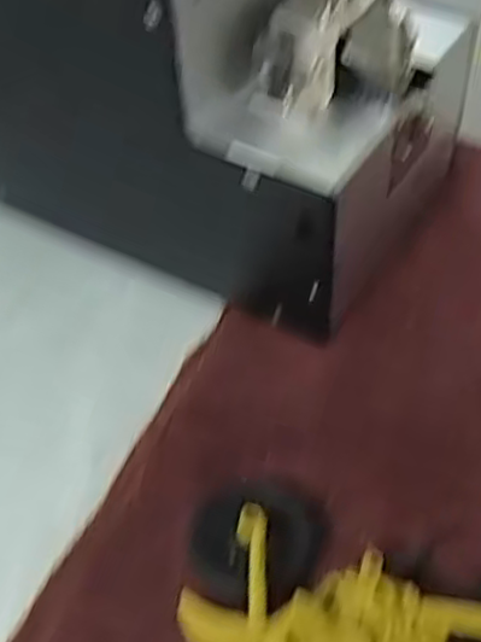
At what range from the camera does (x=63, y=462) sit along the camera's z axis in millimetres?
299

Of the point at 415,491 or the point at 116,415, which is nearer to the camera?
the point at 415,491

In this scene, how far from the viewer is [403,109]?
0.948 ft

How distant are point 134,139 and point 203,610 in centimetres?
21.2

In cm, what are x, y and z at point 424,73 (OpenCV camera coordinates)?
(6.9, -9.3, 30.5)

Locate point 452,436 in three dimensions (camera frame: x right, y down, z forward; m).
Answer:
(0.074, 0.040, 0.277)

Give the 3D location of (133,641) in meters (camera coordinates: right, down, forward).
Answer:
(-0.030, 0.090, 0.232)

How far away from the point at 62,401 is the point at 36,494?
0.04 m

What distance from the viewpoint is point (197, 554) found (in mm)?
251

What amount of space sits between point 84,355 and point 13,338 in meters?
0.03

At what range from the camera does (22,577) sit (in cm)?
27.0

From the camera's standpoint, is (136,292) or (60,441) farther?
(136,292)

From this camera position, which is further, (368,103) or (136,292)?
(136,292)

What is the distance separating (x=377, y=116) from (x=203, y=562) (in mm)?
160

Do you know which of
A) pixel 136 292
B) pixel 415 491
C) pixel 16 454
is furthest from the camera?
pixel 136 292

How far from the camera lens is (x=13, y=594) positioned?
0.27 m

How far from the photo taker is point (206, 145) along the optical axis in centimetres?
27.6

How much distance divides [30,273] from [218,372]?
101mm

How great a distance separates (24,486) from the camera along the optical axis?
0.29 m

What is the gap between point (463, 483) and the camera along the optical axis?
0.871 feet

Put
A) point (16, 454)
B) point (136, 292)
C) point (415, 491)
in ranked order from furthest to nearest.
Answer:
point (136, 292), point (16, 454), point (415, 491)

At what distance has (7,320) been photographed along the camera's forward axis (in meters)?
0.34
